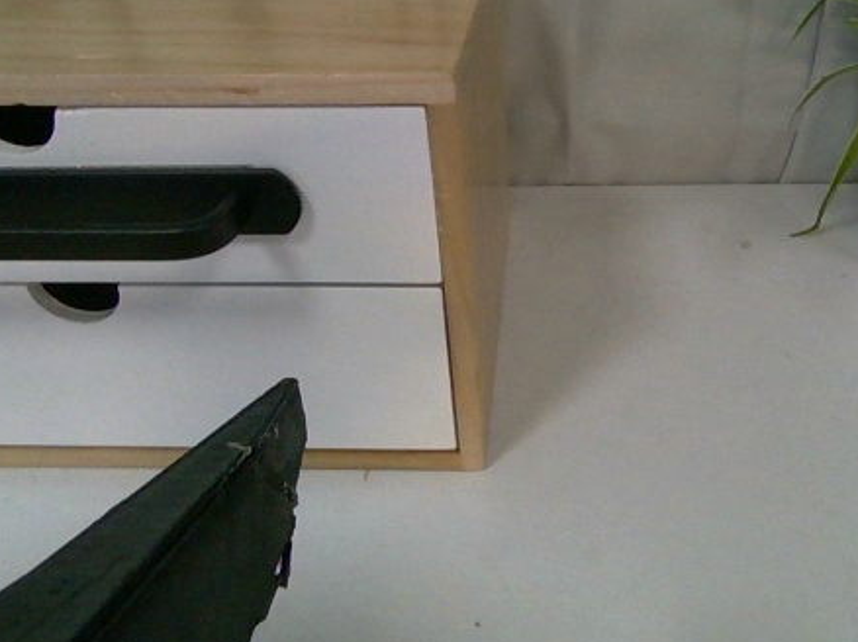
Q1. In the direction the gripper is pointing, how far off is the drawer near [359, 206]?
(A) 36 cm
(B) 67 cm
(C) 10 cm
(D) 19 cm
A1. (D) 19 cm

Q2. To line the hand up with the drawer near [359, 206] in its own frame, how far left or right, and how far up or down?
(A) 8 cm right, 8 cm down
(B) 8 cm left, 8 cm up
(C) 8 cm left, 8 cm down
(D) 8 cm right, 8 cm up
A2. (C) 8 cm left, 8 cm down

